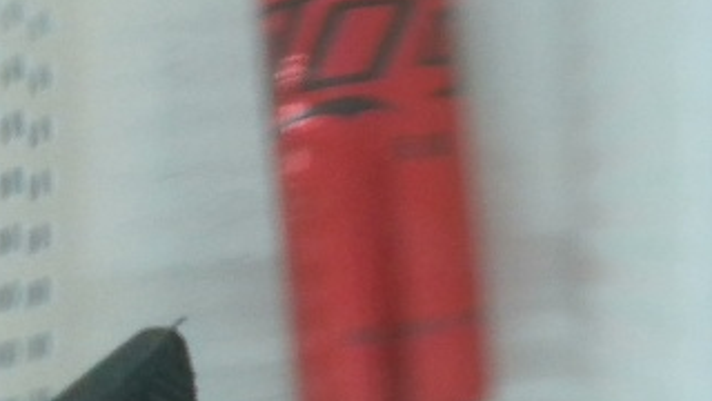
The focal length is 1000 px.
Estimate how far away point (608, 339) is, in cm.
31.4
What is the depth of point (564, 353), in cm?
31.2
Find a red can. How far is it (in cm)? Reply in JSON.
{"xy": [383, 268], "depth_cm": 24.0}
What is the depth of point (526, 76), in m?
0.32
